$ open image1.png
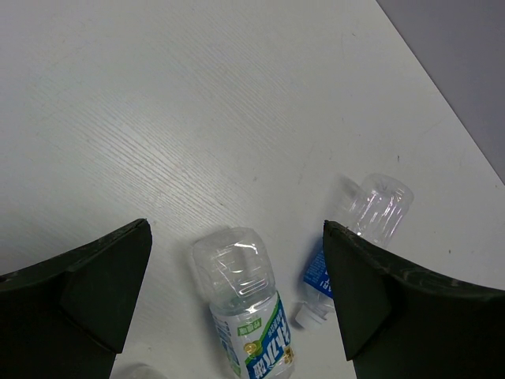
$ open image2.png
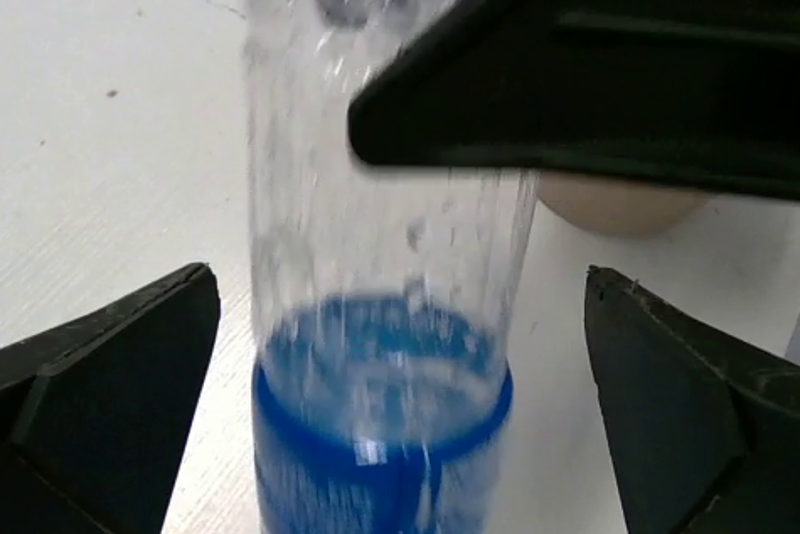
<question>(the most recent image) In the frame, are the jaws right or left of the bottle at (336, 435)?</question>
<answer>right</answer>
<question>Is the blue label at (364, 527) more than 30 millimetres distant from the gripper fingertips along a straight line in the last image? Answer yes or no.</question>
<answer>yes</answer>
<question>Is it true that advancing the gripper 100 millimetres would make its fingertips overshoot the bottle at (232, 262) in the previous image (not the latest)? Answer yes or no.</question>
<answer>yes</answer>
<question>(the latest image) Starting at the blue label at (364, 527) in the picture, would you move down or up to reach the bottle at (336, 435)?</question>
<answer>up</answer>
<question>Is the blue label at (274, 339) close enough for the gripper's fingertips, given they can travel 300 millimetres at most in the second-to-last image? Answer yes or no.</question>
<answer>yes</answer>
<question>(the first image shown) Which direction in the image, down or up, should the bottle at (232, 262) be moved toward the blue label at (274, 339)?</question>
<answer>down</answer>
